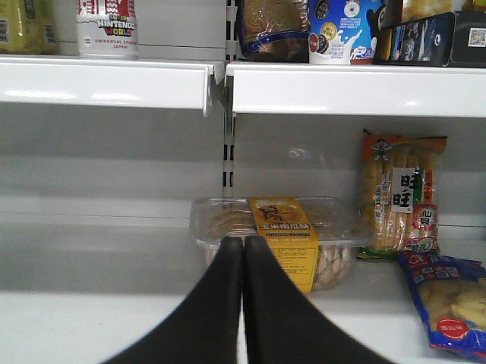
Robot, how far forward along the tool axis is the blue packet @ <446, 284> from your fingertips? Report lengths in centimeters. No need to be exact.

Approx. 28 cm.

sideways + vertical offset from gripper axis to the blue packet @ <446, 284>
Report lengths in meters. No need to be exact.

The alignment correction needed for the blue packet @ <446, 284> in the gripper's frame is 0.25 m to the right and 0.23 m down.

